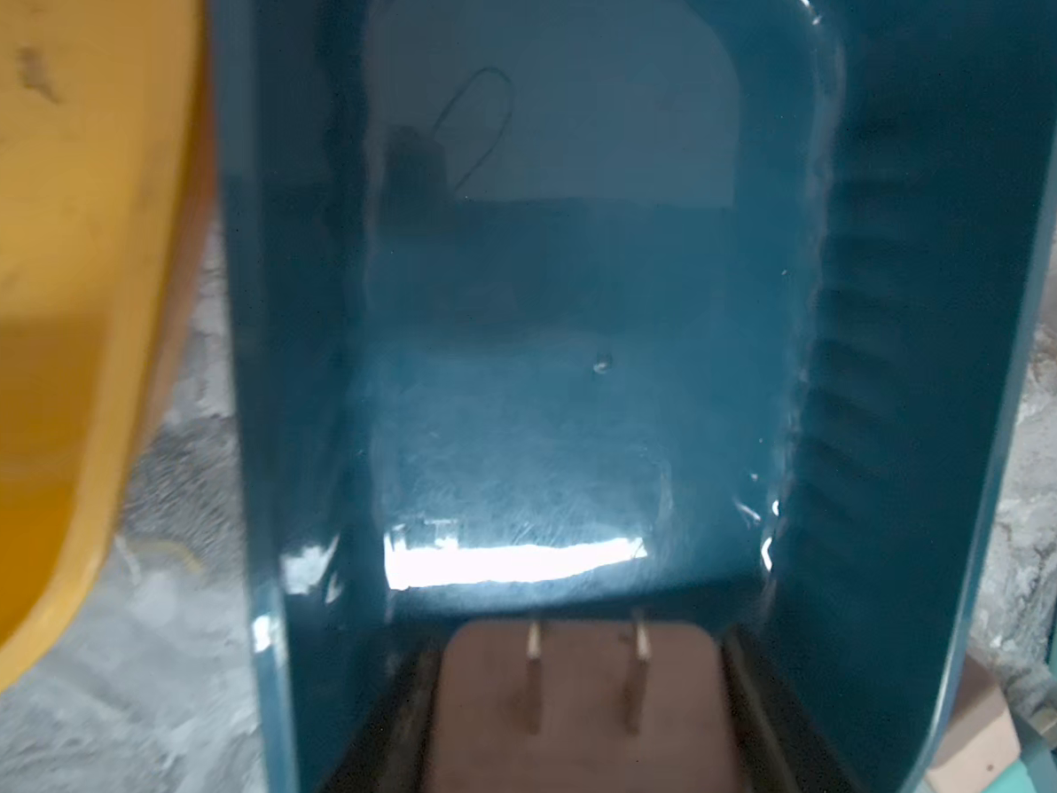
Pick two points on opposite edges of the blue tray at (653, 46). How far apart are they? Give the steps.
Actual size ≈ 16.1 cm
Opposite edges: (231, 301), (1036, 301)
Size in pixels = 1036 − 231 = 805 px
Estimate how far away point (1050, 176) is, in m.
0.128
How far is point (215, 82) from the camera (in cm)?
8.7
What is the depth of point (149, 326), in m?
0.091
